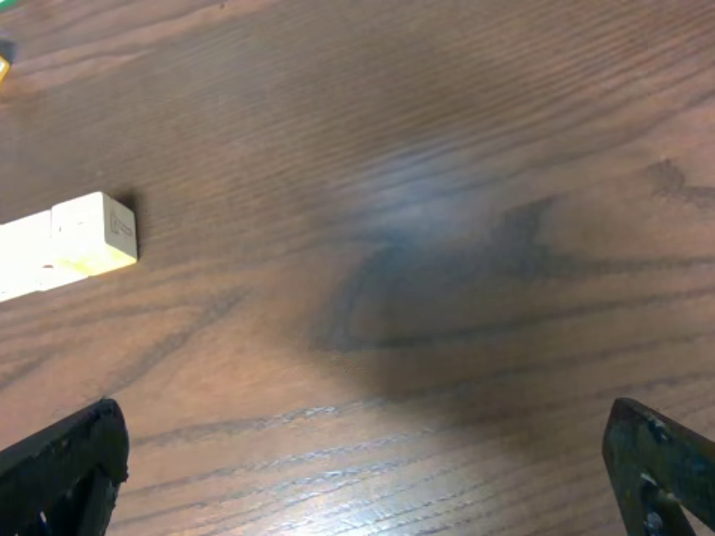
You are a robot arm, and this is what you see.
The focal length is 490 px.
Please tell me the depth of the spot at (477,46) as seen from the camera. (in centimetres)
26.4 centimetres from the camera.
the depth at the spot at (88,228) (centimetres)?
It's 23.7 centimetres away.
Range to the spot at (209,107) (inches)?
11.2 inches.
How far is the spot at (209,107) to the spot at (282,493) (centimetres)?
I'd say 21.5 centimetres.
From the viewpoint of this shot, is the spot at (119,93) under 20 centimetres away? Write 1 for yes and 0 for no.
0
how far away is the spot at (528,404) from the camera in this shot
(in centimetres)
Looks like 20.5 centimetres.
